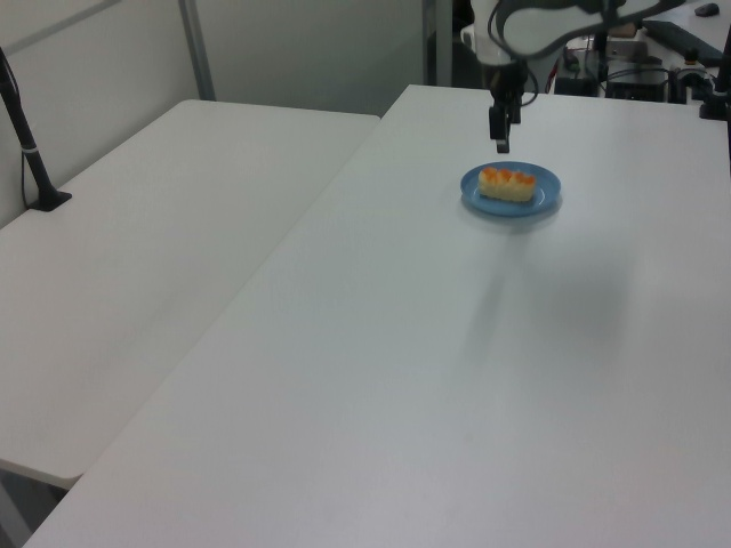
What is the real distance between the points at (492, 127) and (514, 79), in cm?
8.4
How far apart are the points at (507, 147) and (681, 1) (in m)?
0.392
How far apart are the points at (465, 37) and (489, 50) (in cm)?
8.7
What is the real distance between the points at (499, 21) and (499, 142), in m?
0.262
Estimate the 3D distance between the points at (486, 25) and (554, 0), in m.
0.168
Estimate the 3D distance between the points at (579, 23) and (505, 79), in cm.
21.7
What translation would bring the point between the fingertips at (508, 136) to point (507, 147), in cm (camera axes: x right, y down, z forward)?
-1.1, 2.8, -4.2
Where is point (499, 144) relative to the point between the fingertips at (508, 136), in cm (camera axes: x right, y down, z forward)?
-2.6, 2.4, -5.0
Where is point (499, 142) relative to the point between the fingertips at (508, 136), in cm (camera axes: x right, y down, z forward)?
-2.6, 2.0, -5.2
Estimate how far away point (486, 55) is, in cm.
111.3
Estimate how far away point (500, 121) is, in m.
1.158
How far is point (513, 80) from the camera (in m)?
1.140
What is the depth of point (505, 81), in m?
1.140
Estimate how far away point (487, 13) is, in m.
1.060
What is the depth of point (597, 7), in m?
0.906
